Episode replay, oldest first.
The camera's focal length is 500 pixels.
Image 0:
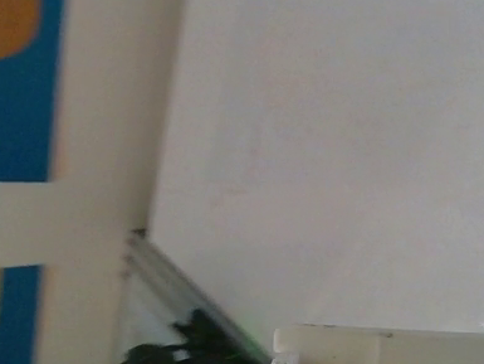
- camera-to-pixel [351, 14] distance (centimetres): 43.0
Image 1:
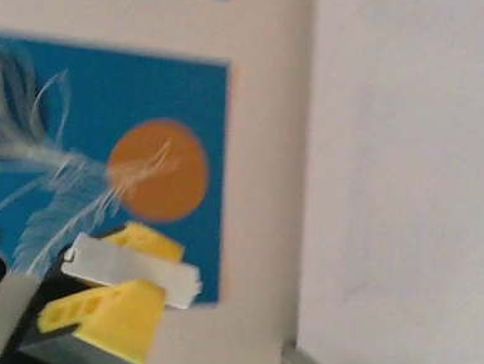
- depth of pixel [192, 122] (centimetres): 83.6
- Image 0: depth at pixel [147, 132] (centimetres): 74.8
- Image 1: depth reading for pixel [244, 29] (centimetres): 86.4
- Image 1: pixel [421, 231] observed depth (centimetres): 53.9
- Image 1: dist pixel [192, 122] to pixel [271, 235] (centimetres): 23.9
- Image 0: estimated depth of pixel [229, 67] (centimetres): 57.6
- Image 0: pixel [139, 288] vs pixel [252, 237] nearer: pixel [252, 237]
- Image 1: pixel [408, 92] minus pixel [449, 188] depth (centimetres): 7.8
